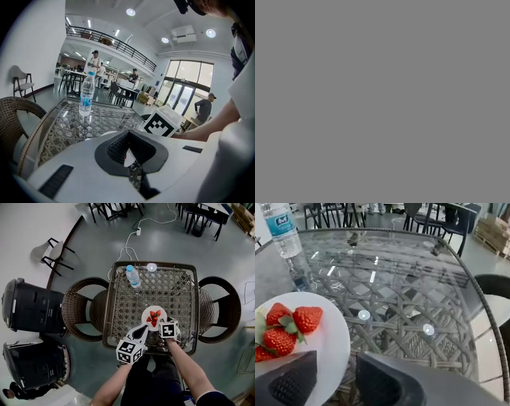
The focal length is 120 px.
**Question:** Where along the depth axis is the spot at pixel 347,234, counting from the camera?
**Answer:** Approximately 30.3 cm

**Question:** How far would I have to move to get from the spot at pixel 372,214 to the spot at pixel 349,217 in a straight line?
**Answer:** Approximately 132.3 cm

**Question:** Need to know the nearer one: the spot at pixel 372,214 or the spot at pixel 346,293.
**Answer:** The spot at pixel 346,293

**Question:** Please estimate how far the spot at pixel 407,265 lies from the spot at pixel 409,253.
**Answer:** Approximately 5.0 cm

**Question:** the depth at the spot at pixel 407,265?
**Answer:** Approximately 24.0 cm

